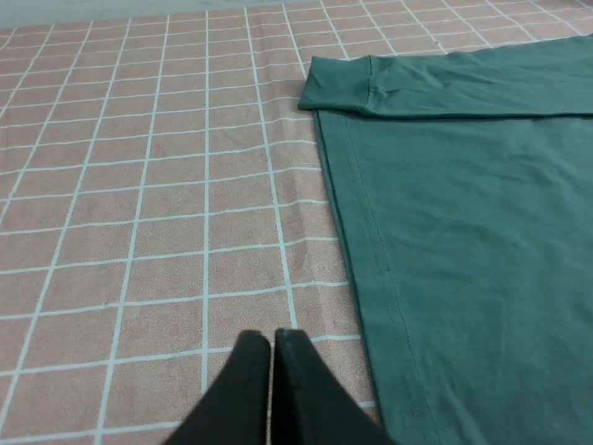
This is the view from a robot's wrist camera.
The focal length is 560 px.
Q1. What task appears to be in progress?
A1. Folding or spreading out cloth

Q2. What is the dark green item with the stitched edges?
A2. A piece of fabric

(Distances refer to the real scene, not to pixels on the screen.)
Q3. How far is point 121,220 to point 341,340? Tell me briefly.
A3. Just about 17.6 centimetres.

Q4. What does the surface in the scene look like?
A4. The surface is a pinkish-tan one marked with a grid of pale lines.

Q5. i need the depth for the hem located at 356,217
Tell me briefly.
A5. Around 36.3 centimetres.

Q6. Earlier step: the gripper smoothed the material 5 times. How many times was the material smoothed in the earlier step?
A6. The material was smoothed 5 times.

